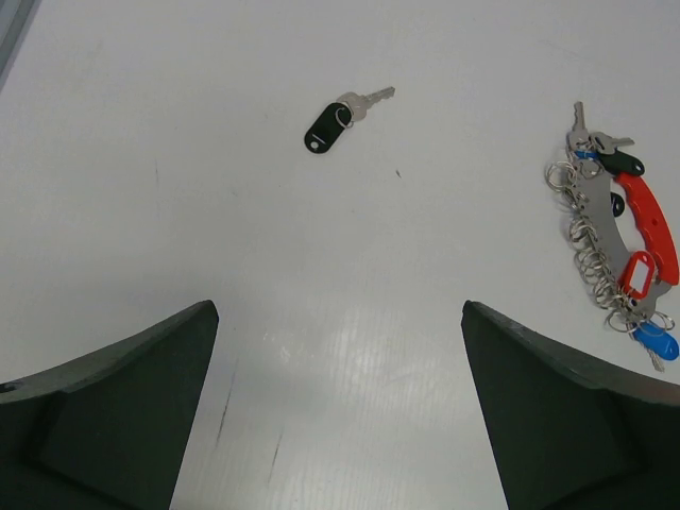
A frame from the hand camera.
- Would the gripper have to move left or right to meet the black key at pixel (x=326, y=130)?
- Confirmed: left.
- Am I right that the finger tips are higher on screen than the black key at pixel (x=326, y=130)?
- No.
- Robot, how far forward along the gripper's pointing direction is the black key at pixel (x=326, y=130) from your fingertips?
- That'd be 8.1 inches.
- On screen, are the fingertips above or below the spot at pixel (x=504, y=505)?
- In the picture, the fingertips are above the spot at pixel (x=504, y=505).
